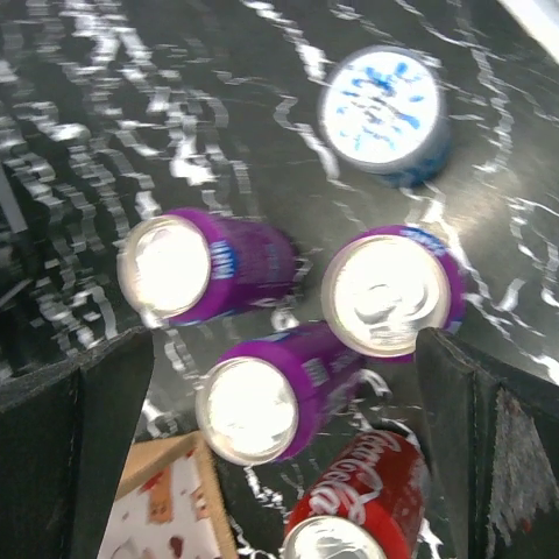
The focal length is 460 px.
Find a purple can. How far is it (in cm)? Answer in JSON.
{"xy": [280, 351], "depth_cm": 23.1}
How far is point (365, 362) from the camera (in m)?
0.321
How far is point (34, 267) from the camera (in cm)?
43.1
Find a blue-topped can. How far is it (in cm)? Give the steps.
Location: (384, 111)
Opposite edges: (362, 170), (416, 54)
Size in pixels = √((416 - 362)² + (170 - 54)²) = 128 px
Actual size ≈ 6.4 cm
Depth = focal length · actual size / size in pixels = 460 · 6.4 / 128 = 23.0 cm
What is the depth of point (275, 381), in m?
0.219
